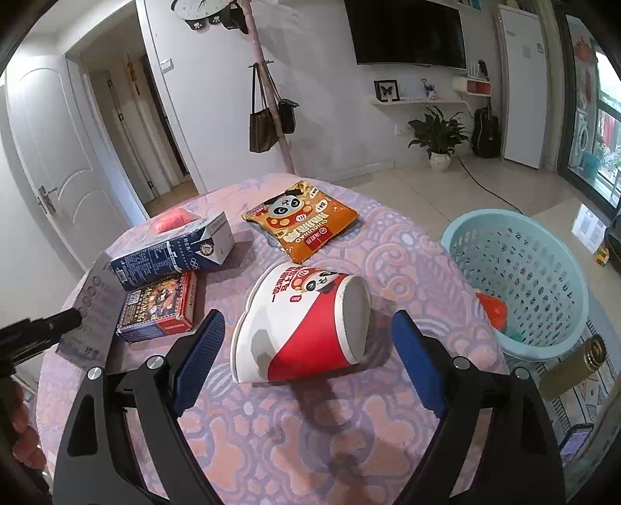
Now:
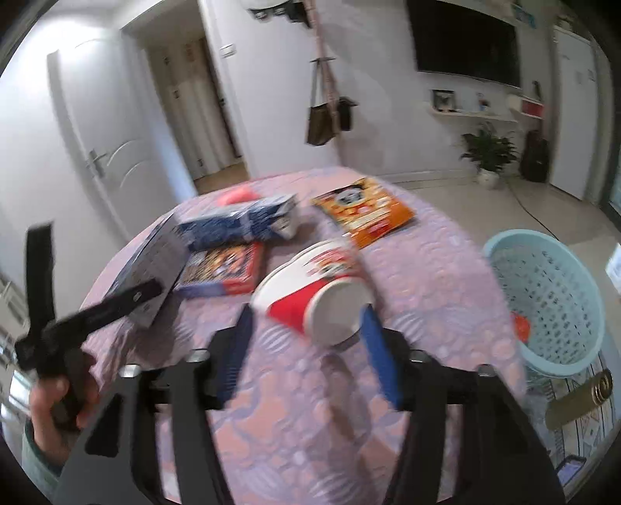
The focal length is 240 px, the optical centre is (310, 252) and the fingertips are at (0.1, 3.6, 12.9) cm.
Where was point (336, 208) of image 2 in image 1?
[271, 220]
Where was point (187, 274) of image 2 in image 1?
[126, 316]
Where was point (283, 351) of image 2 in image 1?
[227, 394]
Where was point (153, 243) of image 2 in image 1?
[88, 286]
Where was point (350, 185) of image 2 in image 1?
[285, 192]
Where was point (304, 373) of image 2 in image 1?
[253, 417]
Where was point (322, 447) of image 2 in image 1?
[287, 493]
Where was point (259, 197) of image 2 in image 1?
[191, 219]
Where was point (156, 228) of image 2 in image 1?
[89, 271]
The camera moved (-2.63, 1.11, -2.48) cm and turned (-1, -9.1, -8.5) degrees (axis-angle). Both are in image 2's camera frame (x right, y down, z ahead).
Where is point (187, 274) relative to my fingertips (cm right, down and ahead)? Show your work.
Match in image 1: (126, 316)
Lens distortion: too large to triangulate
Estimated depth: about 23.0 cm
Right of the camera: about -13.1 cm
Down from the camera: about 2.4 cm
From the fingertips = (right, down, depth) - fingertips = (-13.1, 2.4, 23.0) - (0.1, 3.6, 12.9) = (-13.2, -1.2, 10.1) cm
Between the fingers? no
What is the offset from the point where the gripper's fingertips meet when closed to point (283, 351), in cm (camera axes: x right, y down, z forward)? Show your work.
Match in image 1: (227, 394)
Lens distortion: too large to triangulate
Estimated depth: about 17.0 cm
Right of the camera: about -2.0 cm
Down from the camera: about 7.5 cm
From the fingertips = (right, down, depth) - fingertips = (-2.0, 7.5, 17.0) - (0.1, 3.6, 12.9) = (-2.1, 3.9, 4.1) cm
Between the fingers? no
